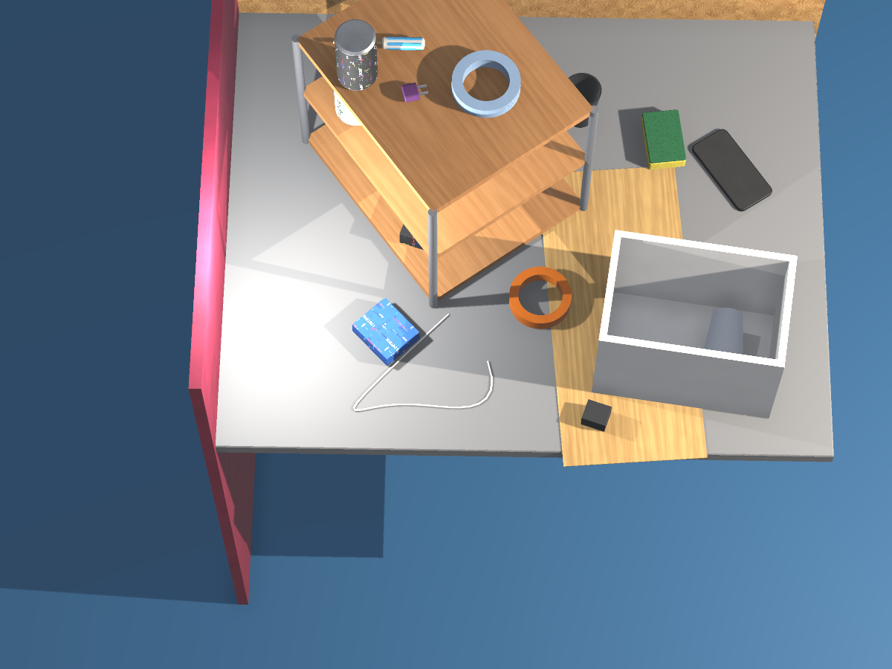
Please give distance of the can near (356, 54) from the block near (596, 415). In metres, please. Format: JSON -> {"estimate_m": 0.74}
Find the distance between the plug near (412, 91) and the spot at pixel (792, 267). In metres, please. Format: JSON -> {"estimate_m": 0.68}
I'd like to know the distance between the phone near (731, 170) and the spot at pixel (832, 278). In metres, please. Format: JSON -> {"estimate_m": 0.91}
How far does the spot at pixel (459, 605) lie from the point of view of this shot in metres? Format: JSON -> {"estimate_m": 5.18}
